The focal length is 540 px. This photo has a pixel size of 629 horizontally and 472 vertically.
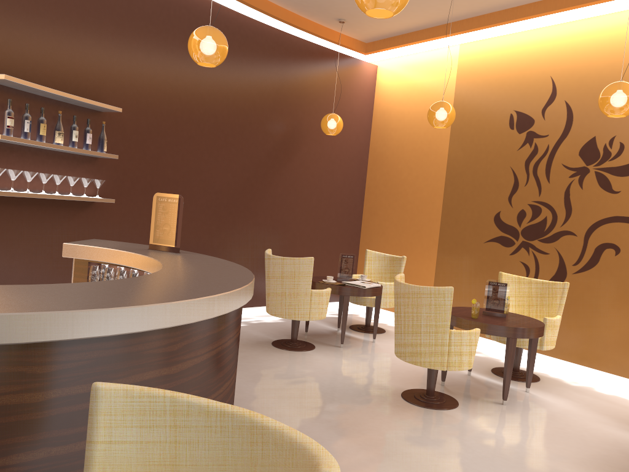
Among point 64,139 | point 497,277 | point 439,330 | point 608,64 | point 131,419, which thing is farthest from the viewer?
point 497,277

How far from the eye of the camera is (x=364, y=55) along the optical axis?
8.22 metres

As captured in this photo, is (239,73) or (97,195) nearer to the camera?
(97,195)

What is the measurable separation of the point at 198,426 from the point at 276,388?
3182 millimetres

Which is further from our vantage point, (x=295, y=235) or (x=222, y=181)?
(x=295, y=235)

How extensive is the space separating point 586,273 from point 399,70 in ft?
13.1

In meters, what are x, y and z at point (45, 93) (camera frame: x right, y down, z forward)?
(-2.22, -1.18, 4.50)

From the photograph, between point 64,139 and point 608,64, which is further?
point 608,64

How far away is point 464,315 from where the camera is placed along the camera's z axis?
4914 millimetres

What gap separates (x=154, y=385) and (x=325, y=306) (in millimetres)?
3688

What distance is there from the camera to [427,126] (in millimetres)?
7654

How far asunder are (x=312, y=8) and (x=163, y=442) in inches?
253

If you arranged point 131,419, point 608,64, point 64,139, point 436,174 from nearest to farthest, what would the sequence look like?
point 131,419
point 64,139
point 608,64
point 436,174

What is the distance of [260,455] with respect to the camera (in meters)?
1.32

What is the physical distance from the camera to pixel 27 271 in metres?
4.73

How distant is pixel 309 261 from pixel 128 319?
3.60 meters

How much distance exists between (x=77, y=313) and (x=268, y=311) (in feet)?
13.1

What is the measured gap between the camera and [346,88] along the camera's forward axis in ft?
26.6

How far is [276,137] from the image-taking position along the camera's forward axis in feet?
24.0

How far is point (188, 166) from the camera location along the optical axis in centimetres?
633

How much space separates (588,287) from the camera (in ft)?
19.2

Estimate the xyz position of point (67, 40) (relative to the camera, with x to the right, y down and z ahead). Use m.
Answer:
(-2.20, -1.74, 4.86)

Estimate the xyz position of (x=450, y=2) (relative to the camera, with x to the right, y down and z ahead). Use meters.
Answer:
(1.56, -2.67, 6.23)
